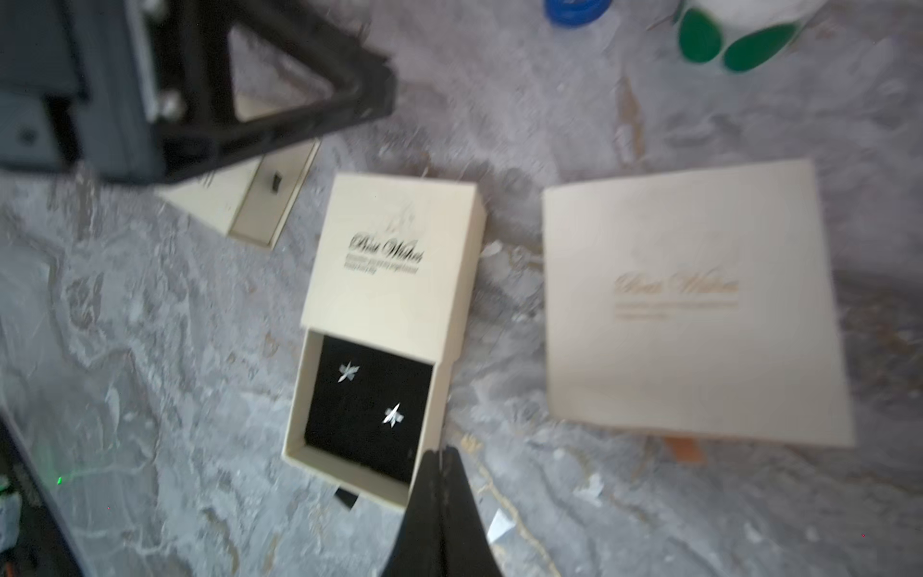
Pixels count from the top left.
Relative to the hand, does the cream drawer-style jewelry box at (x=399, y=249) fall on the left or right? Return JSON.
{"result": "left"}
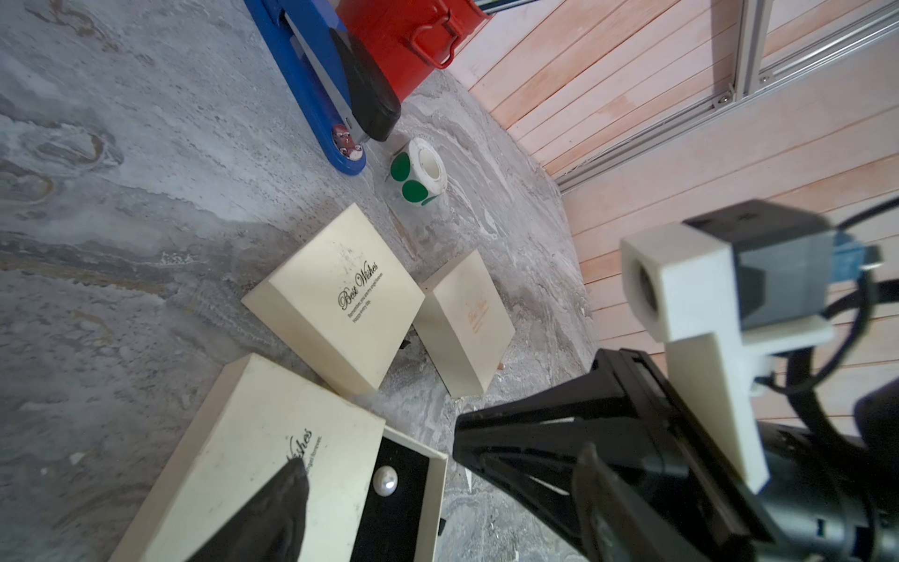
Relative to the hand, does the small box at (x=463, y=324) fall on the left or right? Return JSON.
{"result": "right"}
